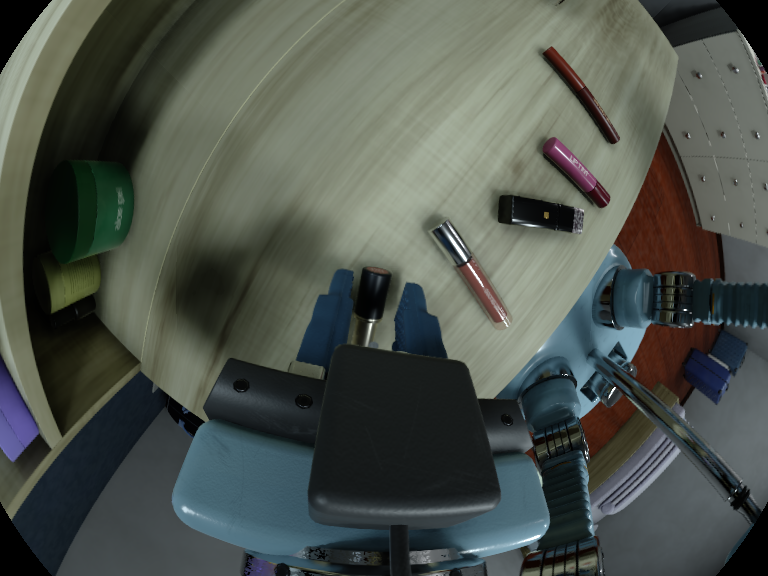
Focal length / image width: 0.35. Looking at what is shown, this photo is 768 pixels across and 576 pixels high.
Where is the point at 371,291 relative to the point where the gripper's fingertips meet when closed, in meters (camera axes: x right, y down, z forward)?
(-0.002, -0.003, 0.000)

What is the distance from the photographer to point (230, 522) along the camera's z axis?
1.22 inches

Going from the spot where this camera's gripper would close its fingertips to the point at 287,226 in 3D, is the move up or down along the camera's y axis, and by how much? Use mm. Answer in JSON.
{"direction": "up", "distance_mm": 45}

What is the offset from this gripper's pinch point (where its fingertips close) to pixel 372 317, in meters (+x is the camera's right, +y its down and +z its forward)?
(-0.002, 0.014, 0.005)

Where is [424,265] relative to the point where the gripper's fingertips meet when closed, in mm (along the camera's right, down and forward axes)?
(32, -20, 16)

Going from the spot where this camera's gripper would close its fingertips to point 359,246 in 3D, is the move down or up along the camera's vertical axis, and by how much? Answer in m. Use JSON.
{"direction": "up", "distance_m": 0.031}

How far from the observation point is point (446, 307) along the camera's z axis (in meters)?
0.184

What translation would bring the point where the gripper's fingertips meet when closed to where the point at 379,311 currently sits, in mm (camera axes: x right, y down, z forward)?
(2, 10, 6)

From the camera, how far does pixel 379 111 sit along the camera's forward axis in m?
0.143

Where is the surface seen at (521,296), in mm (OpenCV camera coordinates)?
(106, 7, 186)

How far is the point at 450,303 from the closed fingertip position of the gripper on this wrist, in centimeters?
5.9

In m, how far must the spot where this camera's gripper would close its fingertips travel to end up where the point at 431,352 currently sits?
0.063

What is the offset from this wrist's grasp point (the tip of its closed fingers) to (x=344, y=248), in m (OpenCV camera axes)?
(-0.020, -0.030, 0.010)

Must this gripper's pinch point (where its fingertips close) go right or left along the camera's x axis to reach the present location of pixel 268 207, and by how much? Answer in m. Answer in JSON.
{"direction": "left", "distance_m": 0.070}

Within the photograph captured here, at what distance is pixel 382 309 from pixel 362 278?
0.023 m

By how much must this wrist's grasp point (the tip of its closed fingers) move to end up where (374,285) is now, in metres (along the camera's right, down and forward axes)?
(0.000, -0.006, -0.001)

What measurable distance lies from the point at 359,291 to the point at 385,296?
0.054ft

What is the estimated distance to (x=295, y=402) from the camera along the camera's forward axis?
62 millimetres

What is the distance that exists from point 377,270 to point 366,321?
0.106ft

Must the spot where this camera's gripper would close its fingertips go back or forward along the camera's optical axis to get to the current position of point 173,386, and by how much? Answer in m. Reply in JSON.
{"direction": "forward", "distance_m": 0.038}
